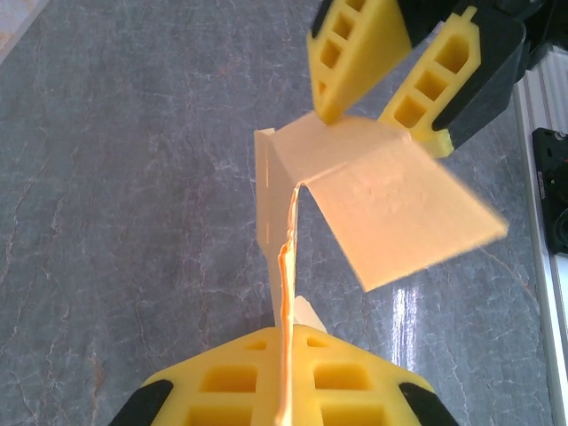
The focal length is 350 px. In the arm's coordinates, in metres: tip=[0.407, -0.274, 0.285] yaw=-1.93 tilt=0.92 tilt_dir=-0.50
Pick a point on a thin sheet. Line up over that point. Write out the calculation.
Thin sheet: at (286, 267)
Going straight down, the gripper lands at: (239, 371)
Offset right in the image: about -0.002 m
Offset up in the image: about 0.016 m
Image right, in the arm's axes = (cos(yaw), sin(yaw)) = (cos(-1.93), sin(-1.93)) = (-0.352, -0.936)
Image up, in the arm's axes = (-sin(yaw), cos(yaw)) = (0.936, -0.352)
Move = offset right * image right + offset up * image up = -0.002 * (-0.352, -0.936) + 0.016 * (0.936, -0.352) = (0.016, -0.004) m
Target = tip + move = (0.407, -0.274) + (0.016, -0.004) = (0.423, -0.278) m
Distance to move = sqrt(0.016^2 + (-0.004)^2) = 0.016 m
Lined up to begin with (within 0.02 m)? 0.016 < 0.02, so yes
